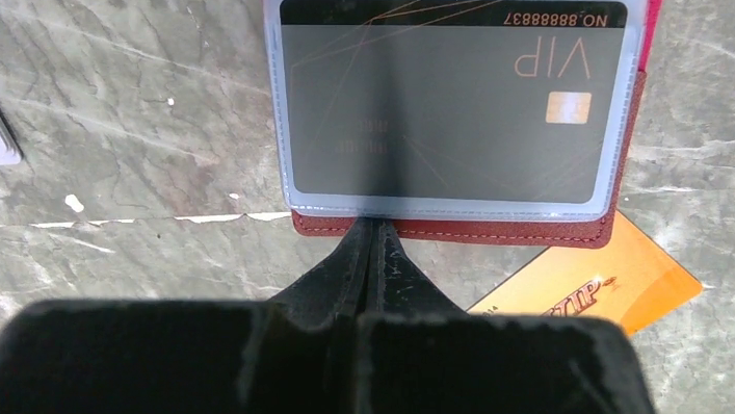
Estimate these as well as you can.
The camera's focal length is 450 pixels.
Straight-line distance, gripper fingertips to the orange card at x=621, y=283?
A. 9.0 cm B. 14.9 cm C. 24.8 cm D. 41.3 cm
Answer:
A
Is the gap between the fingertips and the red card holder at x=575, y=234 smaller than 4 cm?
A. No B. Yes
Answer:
A
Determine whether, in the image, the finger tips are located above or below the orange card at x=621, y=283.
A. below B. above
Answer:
B
